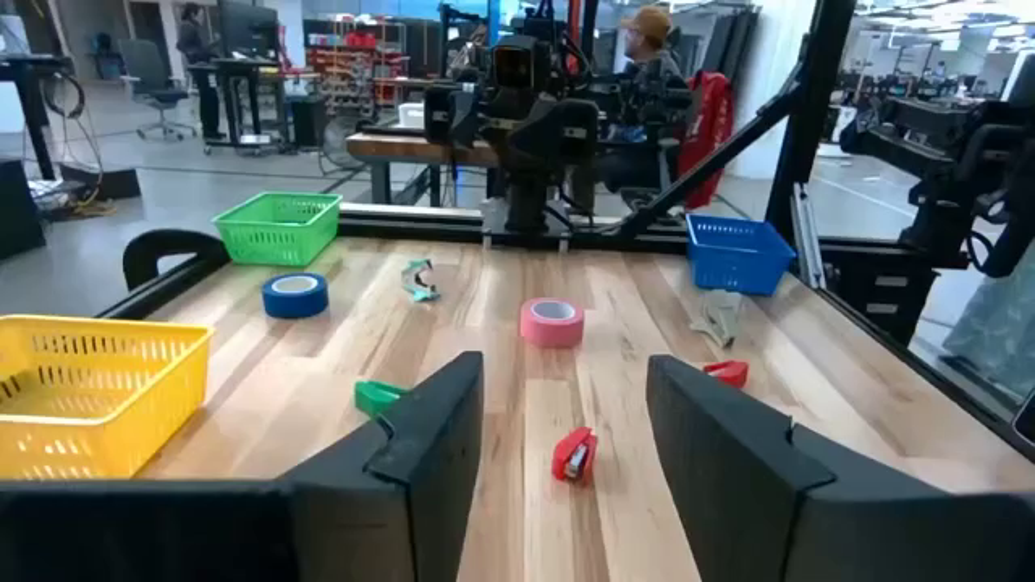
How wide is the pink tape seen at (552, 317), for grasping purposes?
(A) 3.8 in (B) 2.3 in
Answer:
B
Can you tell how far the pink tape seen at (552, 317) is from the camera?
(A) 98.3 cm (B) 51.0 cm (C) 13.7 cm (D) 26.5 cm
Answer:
B
